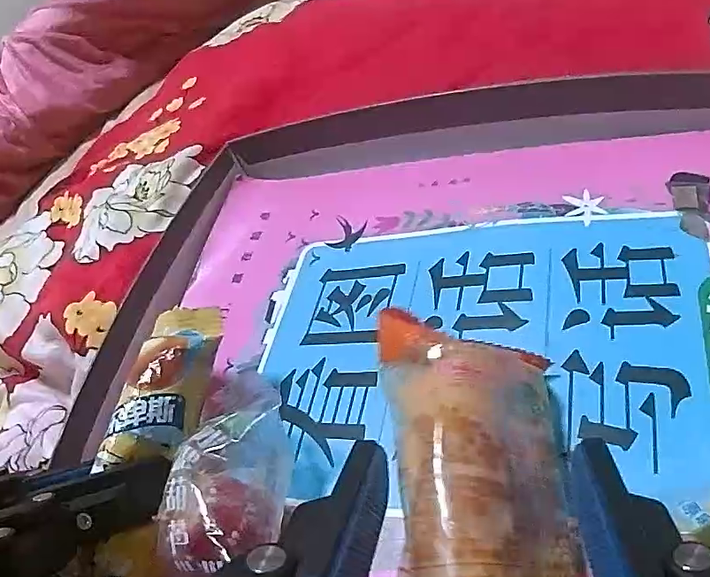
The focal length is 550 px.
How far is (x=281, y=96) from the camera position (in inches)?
14.66

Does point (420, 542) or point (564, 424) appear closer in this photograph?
point (420, 542)

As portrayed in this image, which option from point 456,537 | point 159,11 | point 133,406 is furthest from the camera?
point 159,11

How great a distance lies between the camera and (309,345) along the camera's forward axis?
8.11 inches

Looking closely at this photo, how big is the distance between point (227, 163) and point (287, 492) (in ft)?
0.609

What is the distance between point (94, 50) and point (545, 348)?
2.271 ft

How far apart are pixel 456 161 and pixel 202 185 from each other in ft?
0.427

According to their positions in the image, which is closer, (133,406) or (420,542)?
(420,542)

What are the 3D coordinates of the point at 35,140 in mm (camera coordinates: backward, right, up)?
(-586, -415, 185)

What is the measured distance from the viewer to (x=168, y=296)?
9.79 inches

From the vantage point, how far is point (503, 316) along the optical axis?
0.578 feet

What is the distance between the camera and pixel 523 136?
0.749 feet

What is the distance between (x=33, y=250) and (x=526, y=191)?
1.116 ft

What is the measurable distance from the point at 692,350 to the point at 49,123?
706 millimetres

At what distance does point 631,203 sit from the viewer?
18.5cm

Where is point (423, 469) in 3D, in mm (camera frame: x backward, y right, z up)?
(-114, 14, -40)

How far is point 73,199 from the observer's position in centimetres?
37.5

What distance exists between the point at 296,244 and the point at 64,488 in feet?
0.488

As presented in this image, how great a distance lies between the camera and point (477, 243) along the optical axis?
8.00 inches

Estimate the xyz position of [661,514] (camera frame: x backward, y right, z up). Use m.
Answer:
(-0.075, 0.050, -0.039)

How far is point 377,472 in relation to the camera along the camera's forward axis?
0.103 meters

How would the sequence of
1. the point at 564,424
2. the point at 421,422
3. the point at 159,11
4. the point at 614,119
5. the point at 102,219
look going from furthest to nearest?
the point at 159,11, the point at 102,219, the point at 614,119, the point at 564,424, the point at 421,422

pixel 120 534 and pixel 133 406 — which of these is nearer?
pixel 120 534
